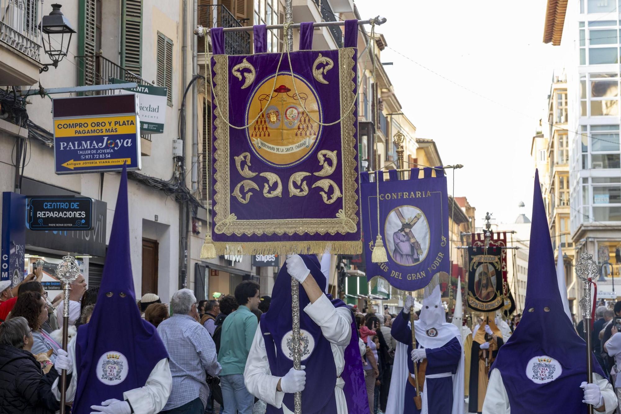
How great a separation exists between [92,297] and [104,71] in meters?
7.49

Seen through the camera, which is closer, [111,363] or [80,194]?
[111,363]

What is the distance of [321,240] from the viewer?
6.25 metres

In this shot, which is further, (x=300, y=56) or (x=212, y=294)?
(x=212, y=294)

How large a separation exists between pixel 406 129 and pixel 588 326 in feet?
184

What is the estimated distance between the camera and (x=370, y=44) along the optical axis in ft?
20.5

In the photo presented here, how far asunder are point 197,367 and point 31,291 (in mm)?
1570

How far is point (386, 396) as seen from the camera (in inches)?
621

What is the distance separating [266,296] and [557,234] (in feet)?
202

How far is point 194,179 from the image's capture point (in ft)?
62.7

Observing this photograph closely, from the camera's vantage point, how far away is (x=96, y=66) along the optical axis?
14.8 metres

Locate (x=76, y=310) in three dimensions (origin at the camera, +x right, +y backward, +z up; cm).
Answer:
(-215, -816, -95)

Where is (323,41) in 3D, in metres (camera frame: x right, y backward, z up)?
(0.43, -29.34, 5.46)

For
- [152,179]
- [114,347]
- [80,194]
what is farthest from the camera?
[152,179]

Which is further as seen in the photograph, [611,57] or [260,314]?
[611,57]

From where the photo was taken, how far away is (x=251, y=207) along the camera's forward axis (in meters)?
6.40

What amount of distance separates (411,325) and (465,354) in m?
7.55

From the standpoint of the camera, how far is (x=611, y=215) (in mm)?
48375

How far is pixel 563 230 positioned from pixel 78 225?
62.7 meters

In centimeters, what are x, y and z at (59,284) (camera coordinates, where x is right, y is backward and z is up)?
(-319, -1130, -98)

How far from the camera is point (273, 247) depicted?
6262mm

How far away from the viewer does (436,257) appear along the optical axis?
1155cm

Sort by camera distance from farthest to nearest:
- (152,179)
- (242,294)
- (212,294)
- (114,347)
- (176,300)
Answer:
1. (212,294)
2. (152,179)
3. (242,294)
4. (176,300)
5. (114,347)
